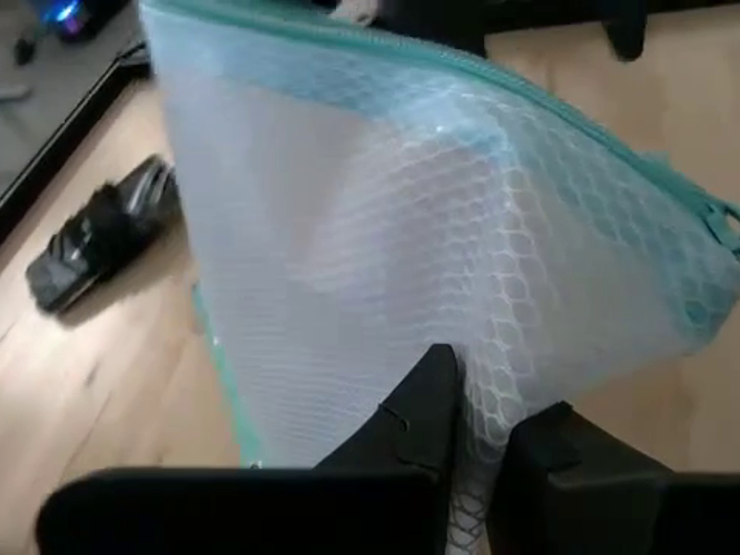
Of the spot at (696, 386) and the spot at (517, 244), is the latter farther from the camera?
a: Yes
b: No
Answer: b
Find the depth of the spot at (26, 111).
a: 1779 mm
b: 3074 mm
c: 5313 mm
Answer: b
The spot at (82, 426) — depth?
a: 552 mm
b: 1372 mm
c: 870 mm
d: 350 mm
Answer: d
